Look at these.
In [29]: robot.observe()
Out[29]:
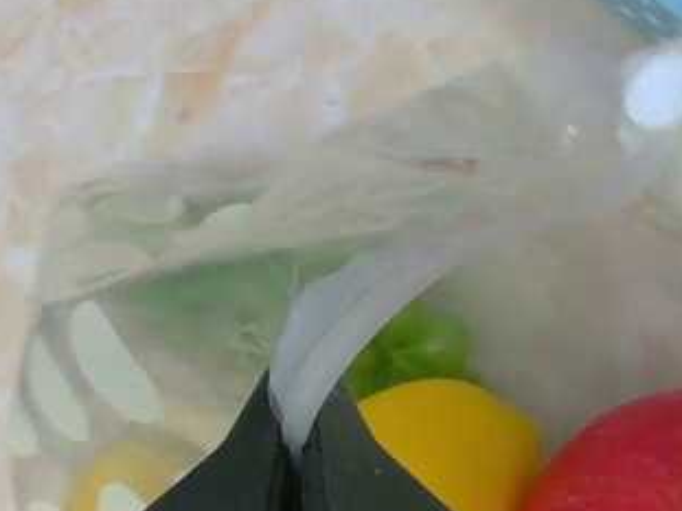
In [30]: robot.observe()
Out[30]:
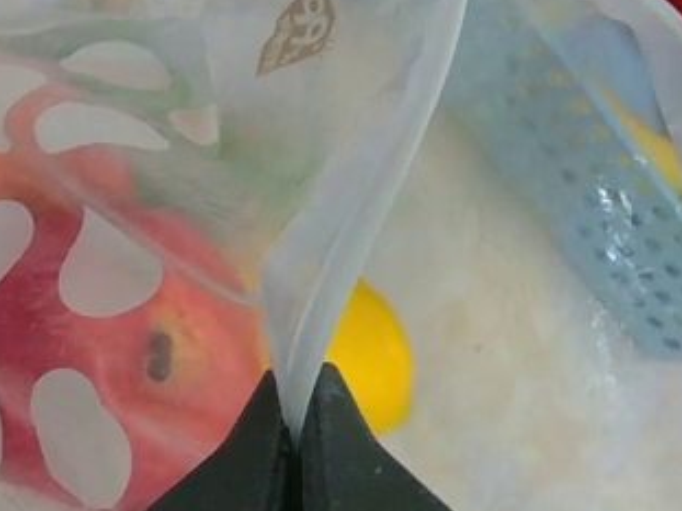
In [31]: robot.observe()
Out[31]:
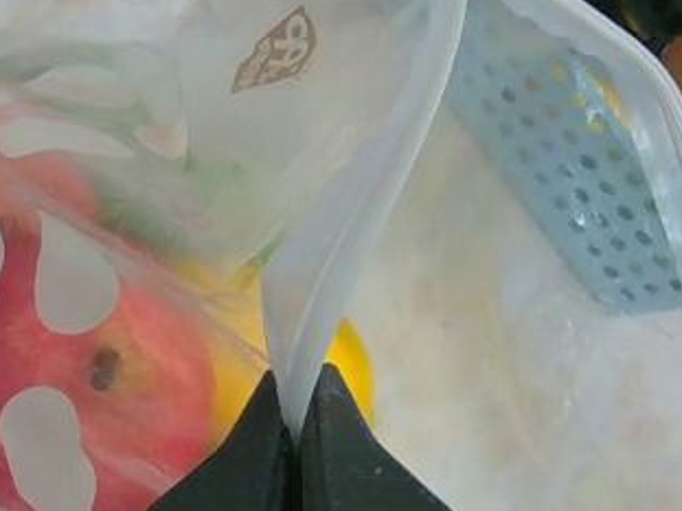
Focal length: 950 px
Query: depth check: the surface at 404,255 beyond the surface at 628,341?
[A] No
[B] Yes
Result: A
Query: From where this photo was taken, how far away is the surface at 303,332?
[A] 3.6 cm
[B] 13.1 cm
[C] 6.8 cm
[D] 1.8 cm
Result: B
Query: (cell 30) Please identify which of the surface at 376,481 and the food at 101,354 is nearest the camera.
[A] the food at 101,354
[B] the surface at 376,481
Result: B
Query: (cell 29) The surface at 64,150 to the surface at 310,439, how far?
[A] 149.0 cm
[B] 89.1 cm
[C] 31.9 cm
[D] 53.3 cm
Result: C
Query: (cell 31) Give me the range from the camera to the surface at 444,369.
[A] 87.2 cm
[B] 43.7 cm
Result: B
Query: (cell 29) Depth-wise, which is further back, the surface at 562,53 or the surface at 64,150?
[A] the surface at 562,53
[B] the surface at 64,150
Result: B
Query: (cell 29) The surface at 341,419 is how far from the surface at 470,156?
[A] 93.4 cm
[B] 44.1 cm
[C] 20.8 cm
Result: C
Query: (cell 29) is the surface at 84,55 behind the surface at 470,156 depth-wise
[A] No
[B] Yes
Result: B
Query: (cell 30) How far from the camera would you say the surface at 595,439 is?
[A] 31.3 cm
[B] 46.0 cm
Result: B
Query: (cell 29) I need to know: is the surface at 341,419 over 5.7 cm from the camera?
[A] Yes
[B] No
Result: A
